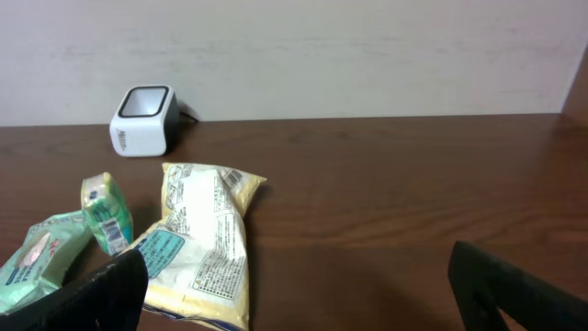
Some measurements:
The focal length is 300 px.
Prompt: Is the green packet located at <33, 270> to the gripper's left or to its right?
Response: left

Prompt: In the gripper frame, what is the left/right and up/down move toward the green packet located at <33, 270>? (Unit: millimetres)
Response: 231 mm left / 125 mm down

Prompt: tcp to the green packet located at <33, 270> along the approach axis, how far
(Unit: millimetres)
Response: 127 mm

